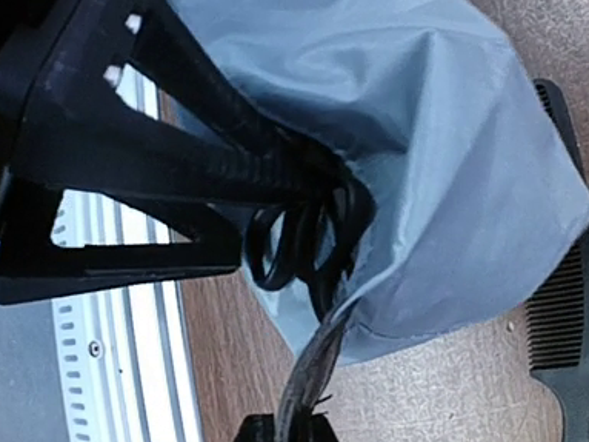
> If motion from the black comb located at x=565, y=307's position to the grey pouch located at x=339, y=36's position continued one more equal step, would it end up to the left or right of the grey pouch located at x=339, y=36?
left
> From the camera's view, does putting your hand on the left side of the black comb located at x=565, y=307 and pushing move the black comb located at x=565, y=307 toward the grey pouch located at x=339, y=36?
no
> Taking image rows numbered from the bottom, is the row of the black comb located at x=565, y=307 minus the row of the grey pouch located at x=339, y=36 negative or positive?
negative
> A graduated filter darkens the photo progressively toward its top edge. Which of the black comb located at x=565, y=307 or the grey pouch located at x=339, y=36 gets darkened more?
the grey pouch
